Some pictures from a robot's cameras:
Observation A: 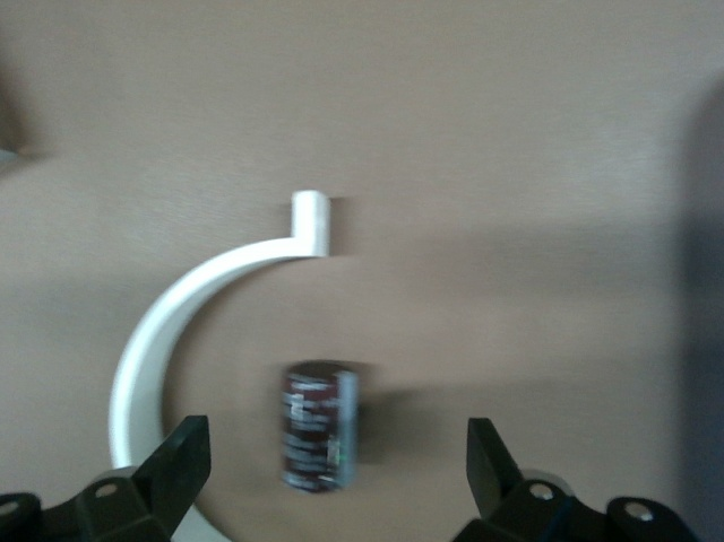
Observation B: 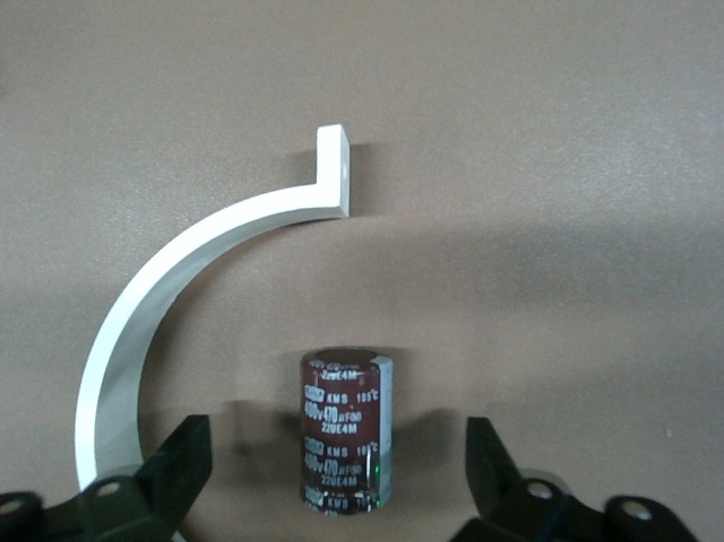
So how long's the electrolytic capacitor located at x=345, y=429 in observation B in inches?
~1.9 inches

